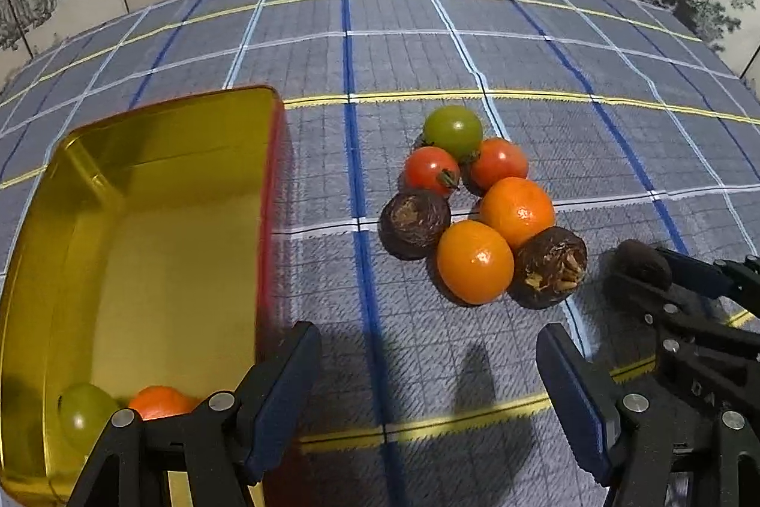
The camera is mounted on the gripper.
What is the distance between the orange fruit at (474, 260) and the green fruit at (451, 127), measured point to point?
The actual distance between the orange fruit at (474, 260) and the green fruit at (451, 127) is close to 0.084 m.
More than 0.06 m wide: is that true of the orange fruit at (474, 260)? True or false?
false
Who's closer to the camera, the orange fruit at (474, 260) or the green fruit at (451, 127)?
Measured from the camera, the closer of the orange fruit at (474, 260) and the green fruit at (451, 127) is the orange fruit.
